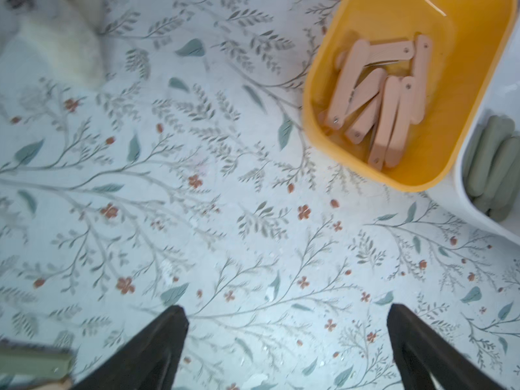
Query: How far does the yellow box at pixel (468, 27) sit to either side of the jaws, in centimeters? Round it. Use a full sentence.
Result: Seen from the wrist camera, the yellow box is offset from the fingertips by 21 cm to the right.
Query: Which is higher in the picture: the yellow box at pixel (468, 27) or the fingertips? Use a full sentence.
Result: The yellow box at pixel (468, 27) is higher in the picture.
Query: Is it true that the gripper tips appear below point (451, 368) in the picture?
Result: No.
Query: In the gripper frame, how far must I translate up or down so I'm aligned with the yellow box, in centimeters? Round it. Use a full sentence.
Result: According to the wrist camera, the yellow box sits relative to the claw's center line at 14 cm up.
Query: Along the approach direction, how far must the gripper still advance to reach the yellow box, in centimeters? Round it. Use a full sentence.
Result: Along the tool axis, the yellow box sits beyond the tool tip by 25 cm.
